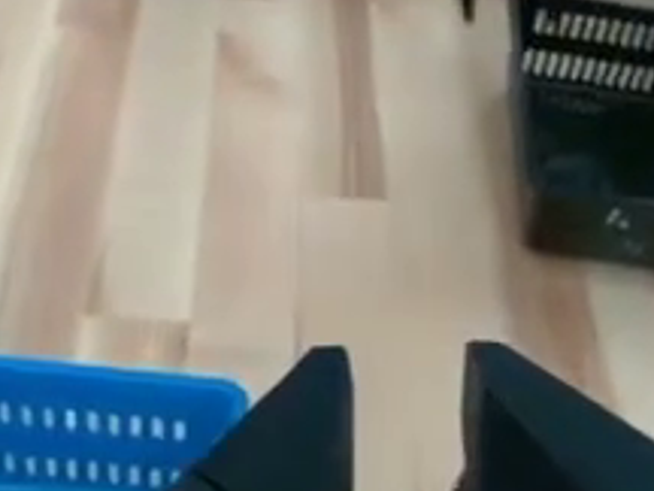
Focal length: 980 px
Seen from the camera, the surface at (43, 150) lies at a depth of 461mm.
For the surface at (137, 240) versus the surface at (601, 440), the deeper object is the surface at (137, 240).
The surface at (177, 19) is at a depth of 544mm.
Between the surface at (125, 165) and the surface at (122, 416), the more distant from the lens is the surface at (125, 165).
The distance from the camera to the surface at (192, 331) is 405mm.
